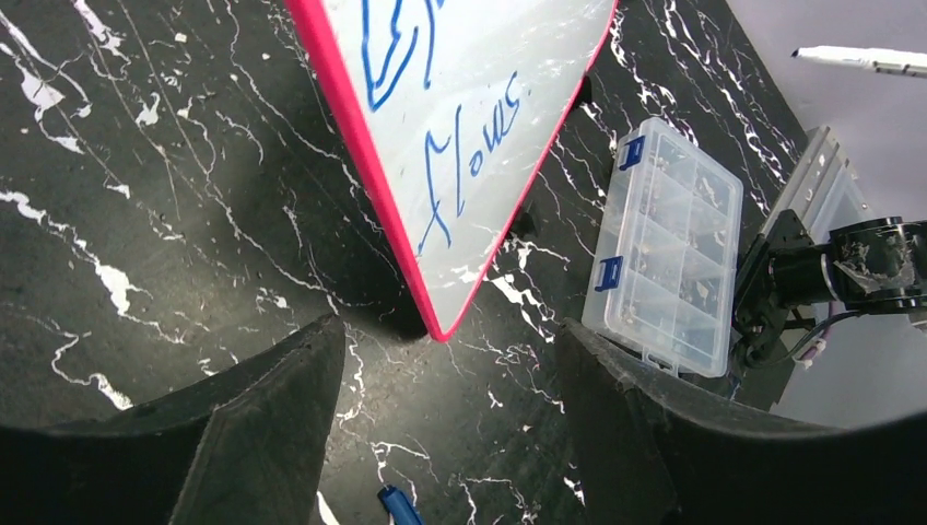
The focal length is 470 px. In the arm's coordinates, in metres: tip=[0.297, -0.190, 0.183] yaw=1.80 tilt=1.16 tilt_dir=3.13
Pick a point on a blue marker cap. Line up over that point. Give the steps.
Blue marker cap: at (394, 498)
Where the gripper would land: (322, 347)
Error right in the image: about 0.048 m
Error up in the image: about -0.091 m
Image right, in the arm's axes = (cos(yaw), sin(yaw)) = (cos(1.80), sin(1.80)) = (-0.227, 0.974)
Image up, in the arm's axes = (-sin(yaw), cos(yaw)) = (-0.974, -0.227)
Move = error right * image right + error up * image up = 0.048 * (-0.227, 0.974) + (-0.091) * (-0.974, -0.227) = (0.078, 0.067) m
Goal = tip + move = (0.297, -0.190) + (0.078, 0.067) = (0.375, -0.123) m
Length of the move = sqrt(0.078^2 + 0.067^2) = 0.103 m
Lined up already (within 0.02 m)? 0.103 >= 0.02, so no
